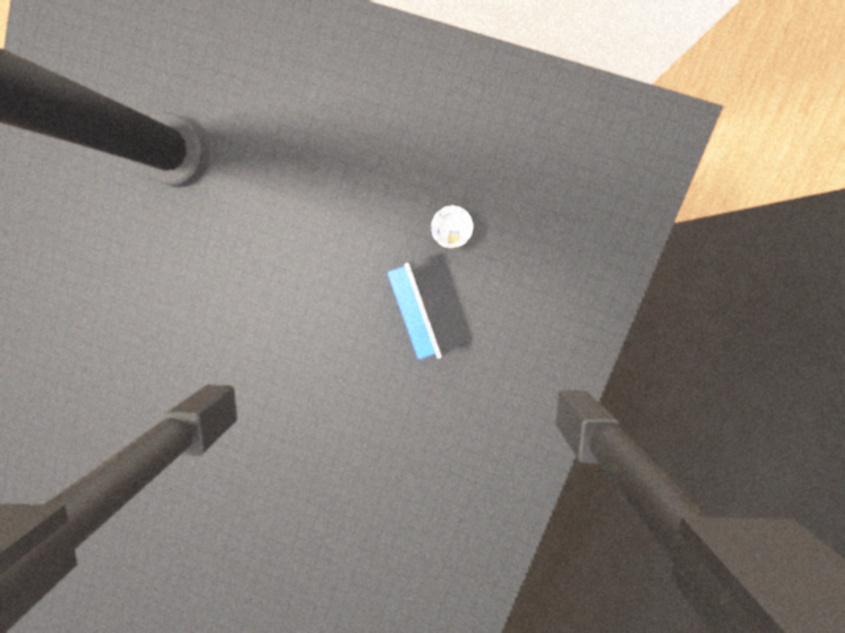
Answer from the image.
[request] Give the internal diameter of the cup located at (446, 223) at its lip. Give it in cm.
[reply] 4.5 cm
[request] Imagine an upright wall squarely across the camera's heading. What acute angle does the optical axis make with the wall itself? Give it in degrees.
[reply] 9 degrees
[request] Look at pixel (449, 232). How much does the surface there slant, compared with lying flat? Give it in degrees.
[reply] 1 degree
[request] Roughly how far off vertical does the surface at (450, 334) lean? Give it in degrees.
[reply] 34 degrees
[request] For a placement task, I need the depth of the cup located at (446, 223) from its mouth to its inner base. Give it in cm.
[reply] 2.9 cm
